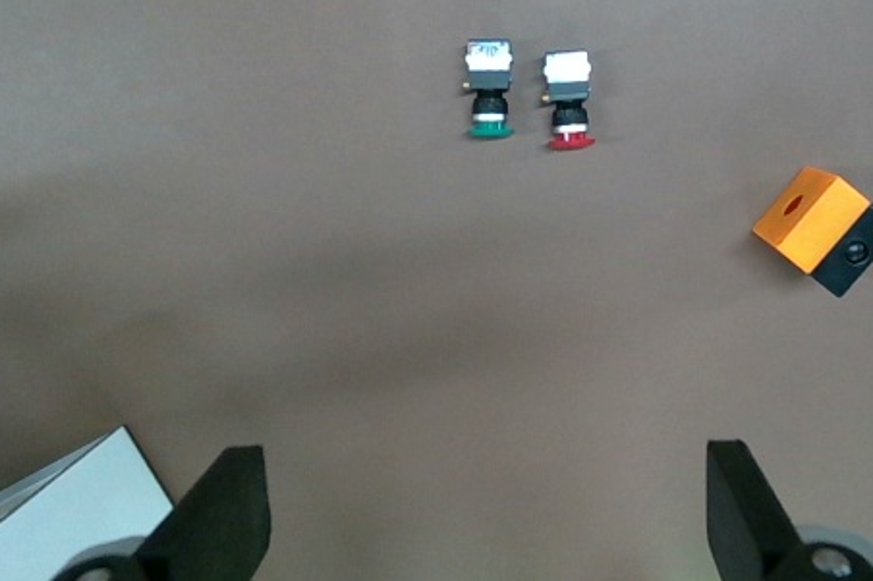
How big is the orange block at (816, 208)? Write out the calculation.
Real span ≈ 7.0 cm
Endpoints: (780, 252), (841, 180)
Span in the image = √((841 − 780)² + (252 − 180)²) = 94 px
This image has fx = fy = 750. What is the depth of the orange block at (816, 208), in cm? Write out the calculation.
Distance from the camera = focal length × real span ÷ span in the image = 750 × 7.0 ÷ 94 = 55.9 cm
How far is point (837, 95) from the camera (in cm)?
62.3
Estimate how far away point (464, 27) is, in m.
0.62
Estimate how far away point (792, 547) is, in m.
0.11
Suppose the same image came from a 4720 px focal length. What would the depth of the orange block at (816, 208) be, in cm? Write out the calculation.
Distance from the camera = focal length × real span ÷ span in the image = 4720 × 7.0 ÷ 94 = 351.5 cm
